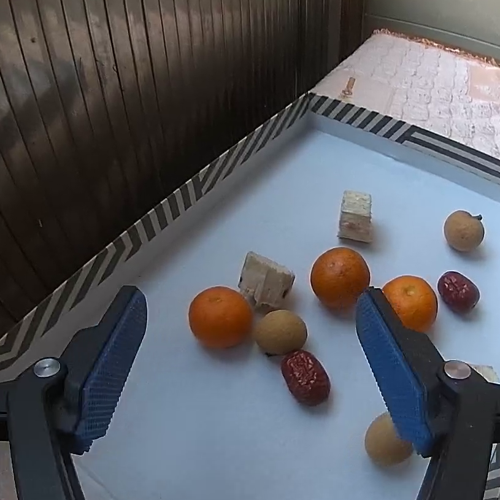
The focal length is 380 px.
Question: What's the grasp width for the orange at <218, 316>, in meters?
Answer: around 0.032 meters

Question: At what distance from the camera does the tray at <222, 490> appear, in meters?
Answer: around 0.131 meters

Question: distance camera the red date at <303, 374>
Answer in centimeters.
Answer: around 15.9 centimeters

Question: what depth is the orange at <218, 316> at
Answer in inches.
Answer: around 6.9 inches

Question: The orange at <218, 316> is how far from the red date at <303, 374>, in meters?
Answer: around 0.049 meters

